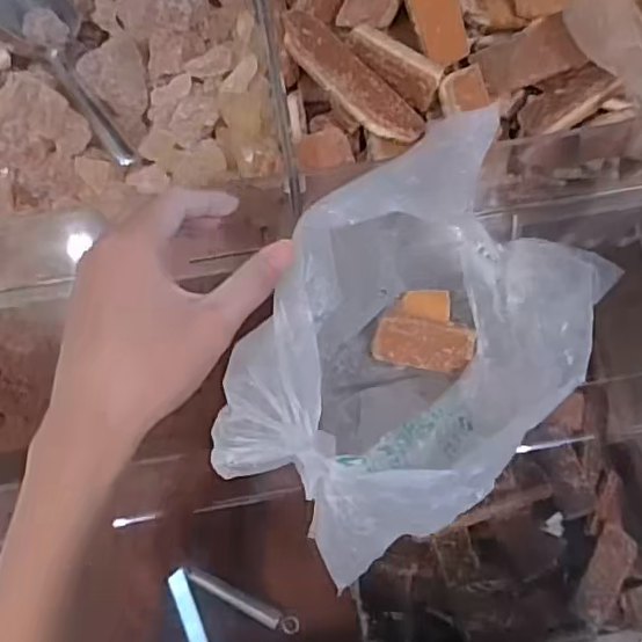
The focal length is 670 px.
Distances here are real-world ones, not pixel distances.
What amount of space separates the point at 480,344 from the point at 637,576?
14.44 inches

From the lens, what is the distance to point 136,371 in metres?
0.301

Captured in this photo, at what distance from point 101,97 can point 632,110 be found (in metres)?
0.384

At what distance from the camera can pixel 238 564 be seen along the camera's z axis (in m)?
0.557

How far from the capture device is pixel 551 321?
1.568 ft

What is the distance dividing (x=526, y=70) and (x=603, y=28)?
7.1 centimetres

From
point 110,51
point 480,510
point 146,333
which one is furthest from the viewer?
point 480,510

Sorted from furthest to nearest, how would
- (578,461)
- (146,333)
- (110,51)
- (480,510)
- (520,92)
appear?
(578,461), (480,510), (520,92), (110,51), (146,333)

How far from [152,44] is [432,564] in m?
0.498

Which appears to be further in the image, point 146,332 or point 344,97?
point 344,97

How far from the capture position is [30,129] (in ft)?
1.542

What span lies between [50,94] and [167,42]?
93 millimetres

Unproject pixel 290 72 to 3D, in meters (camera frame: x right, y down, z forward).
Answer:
(-0.024, -0.194, 0.523)

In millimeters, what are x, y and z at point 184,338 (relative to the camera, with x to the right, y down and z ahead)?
(-63, 8, 312)

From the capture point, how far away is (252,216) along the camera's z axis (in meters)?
0.540

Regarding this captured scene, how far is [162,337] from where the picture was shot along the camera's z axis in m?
0.308

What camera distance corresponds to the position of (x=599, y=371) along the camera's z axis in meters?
0.769

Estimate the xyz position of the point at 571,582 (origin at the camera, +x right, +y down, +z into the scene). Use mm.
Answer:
(251, 261, 670)

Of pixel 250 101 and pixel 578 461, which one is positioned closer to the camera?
pixel 250 101

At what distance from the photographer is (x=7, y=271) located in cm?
55.4

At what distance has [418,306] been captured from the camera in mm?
533

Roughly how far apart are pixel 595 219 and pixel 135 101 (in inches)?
16.87
